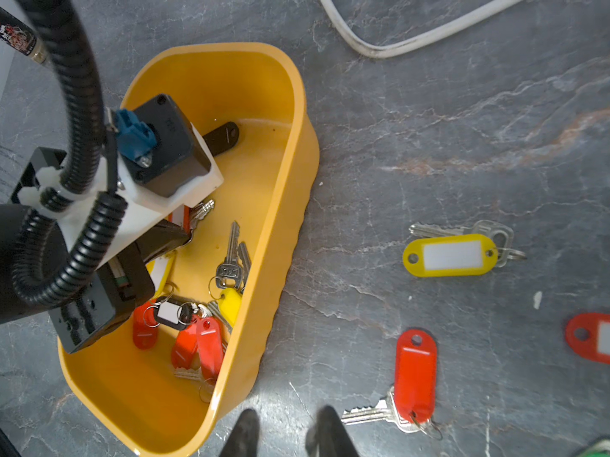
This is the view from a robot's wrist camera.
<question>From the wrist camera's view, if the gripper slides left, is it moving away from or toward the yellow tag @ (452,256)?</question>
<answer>away from</answer>
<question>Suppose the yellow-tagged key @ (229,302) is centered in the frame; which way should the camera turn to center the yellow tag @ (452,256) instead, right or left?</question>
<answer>right</answer>
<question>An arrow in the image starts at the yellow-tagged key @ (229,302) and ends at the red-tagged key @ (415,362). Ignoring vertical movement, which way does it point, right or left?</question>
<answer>right</answer>
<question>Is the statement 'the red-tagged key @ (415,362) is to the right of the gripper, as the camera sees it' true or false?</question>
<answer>true</answer>
